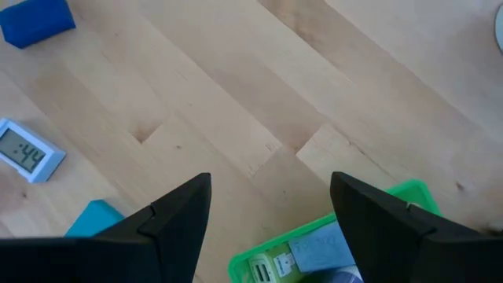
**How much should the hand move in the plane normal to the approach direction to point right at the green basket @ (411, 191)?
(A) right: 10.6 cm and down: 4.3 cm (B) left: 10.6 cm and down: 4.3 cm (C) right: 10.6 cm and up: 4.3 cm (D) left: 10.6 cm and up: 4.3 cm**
(A)

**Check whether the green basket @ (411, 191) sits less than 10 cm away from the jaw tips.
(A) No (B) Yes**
(A)

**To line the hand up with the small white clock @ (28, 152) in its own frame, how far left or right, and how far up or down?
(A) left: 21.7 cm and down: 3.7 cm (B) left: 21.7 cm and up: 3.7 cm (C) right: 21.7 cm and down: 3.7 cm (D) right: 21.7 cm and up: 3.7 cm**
(A)

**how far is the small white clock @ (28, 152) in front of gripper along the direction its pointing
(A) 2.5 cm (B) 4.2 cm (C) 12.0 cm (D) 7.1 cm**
(C)

